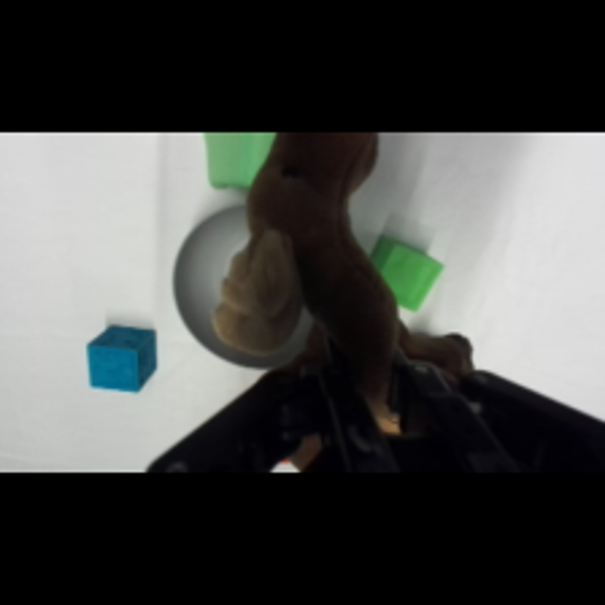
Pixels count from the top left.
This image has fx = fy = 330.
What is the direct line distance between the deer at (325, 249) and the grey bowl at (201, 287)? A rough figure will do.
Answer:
0.26 metres
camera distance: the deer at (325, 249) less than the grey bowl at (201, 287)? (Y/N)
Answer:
Y
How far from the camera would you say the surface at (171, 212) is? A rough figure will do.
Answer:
0.35 metres
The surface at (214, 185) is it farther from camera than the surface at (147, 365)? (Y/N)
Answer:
N
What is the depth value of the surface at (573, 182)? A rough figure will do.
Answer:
0.34 metres
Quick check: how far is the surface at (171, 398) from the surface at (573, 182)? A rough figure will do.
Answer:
0.53 metres
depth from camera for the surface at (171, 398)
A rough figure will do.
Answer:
0.43 metres
